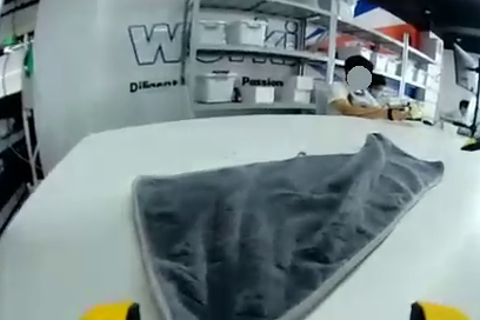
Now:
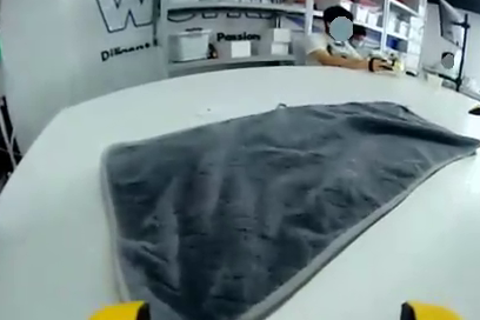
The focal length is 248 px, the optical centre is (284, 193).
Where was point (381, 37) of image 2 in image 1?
[400, 85]
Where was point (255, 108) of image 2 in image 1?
[277, 155]
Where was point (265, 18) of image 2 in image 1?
[288, 65]
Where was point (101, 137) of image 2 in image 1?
[129, 166]
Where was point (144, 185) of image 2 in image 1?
[173, 215]
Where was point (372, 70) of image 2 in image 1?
[390, 119]
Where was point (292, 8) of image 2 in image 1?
[315, 56]
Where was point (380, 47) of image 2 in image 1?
[398, 96]
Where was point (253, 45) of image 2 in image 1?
[277, 91]
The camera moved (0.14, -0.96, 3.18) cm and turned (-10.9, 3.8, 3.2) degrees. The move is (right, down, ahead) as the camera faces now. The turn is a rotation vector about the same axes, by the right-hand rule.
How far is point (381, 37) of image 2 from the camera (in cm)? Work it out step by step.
In image 1: (400, 85)
Lens distortion: too large to triangulate
Estimated depth ≈ 311.1 cm
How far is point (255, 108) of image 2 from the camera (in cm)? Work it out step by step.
In image 1: (277, 155)
Lens distortion: small
Corrected for the turn = (277, 155) rotated by (10.9, -3.8, -3.2) degrees = (256, 105)
Shift in y = 105 - 108 = -3 px, too small to triangulate
Estimated depth ≈ 51.4 cm
